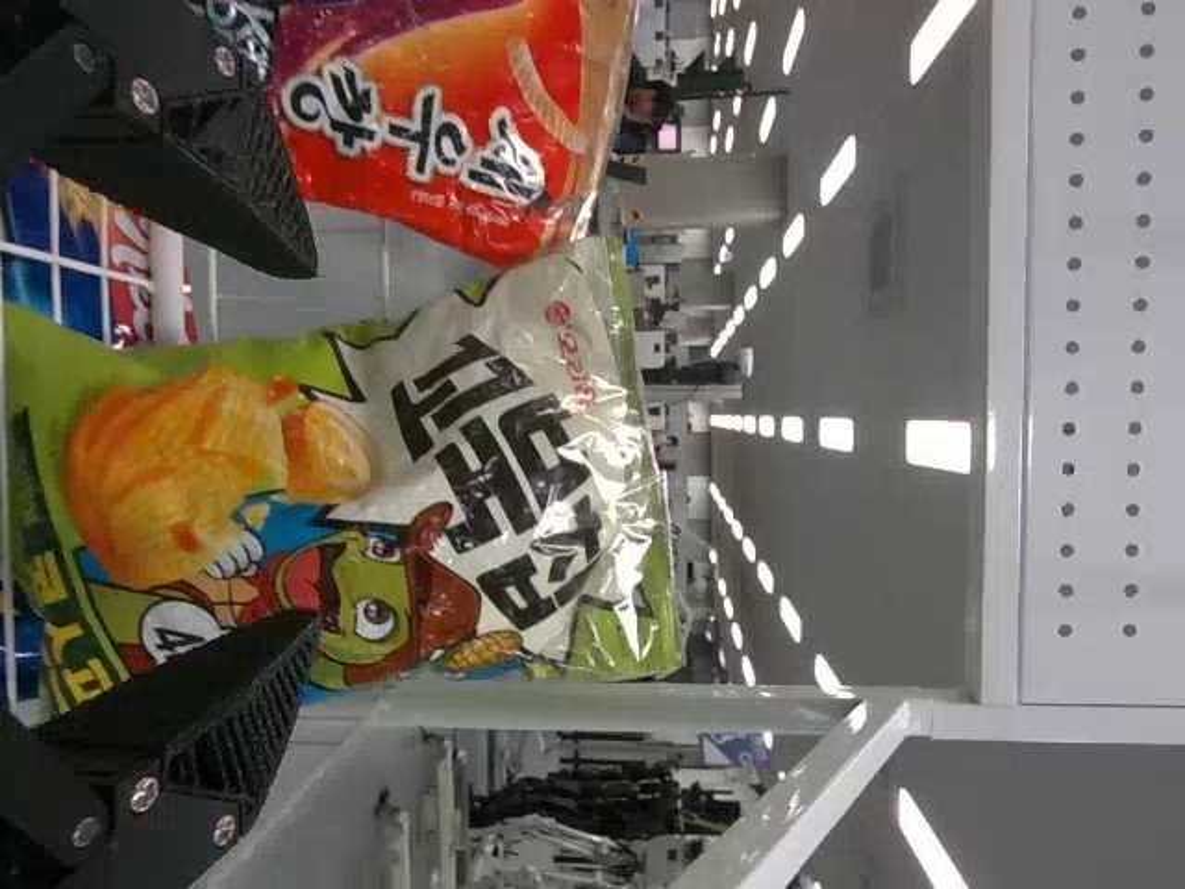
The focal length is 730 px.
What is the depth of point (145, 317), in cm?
30.6
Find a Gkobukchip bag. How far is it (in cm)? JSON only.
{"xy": [426, 482], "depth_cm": 24.0}
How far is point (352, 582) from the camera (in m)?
0.233
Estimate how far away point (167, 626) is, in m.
0.224
